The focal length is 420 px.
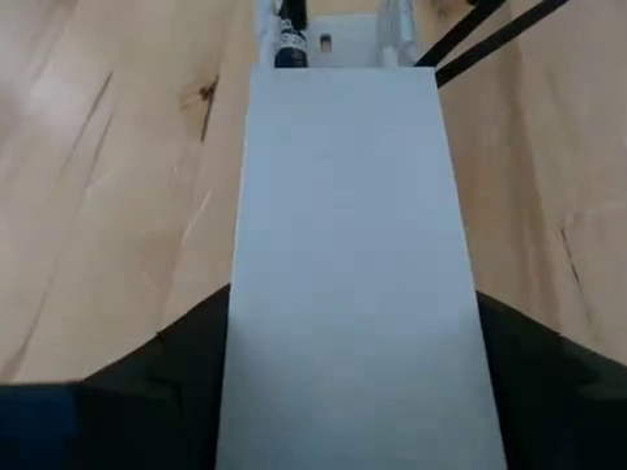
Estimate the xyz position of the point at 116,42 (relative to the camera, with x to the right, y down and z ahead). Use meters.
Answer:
(-0.090, -0.089, 0.193)

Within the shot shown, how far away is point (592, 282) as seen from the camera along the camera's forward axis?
0.126 meters

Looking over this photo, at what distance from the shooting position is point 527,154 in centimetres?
14.9

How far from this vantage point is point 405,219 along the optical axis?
0.086 m

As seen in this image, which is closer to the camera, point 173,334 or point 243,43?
point 173,334

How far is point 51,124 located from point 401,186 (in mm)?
156

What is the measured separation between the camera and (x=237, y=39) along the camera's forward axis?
18.7cm

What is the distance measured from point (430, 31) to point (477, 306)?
0.146 metres

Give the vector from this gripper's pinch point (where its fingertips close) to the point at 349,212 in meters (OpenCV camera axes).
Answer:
(-0.003, -0.024, -0.022)

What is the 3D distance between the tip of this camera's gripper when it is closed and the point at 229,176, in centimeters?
7.3

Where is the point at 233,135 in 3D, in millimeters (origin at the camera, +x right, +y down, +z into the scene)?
(-31, -38, 163)

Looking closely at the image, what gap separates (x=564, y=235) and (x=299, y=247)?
9.7 cm

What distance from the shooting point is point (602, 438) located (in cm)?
5.6

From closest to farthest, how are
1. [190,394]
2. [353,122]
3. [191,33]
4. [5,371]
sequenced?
[190,394] → [353,122] → [5,371] → [191,33]

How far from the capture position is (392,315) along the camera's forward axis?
0.078 meters

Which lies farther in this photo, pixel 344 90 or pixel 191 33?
pixel 191 33

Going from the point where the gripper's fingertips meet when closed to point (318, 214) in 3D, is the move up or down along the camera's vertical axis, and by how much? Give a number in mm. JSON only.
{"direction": "up", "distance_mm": 23}

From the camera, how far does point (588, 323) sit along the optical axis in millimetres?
121

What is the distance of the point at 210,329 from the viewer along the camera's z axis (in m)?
0.076

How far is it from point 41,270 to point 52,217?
0.021 metres

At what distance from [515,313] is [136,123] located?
0.152 m

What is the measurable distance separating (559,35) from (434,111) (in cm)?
11.9

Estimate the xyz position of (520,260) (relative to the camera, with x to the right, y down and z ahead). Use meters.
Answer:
(0.064, 0.008, 0.132)

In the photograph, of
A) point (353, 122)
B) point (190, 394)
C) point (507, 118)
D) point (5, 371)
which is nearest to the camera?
point (190, 394)

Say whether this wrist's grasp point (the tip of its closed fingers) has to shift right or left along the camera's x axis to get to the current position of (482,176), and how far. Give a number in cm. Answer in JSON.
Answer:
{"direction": "right", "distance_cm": 4.8}

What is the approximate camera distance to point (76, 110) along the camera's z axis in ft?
0.576
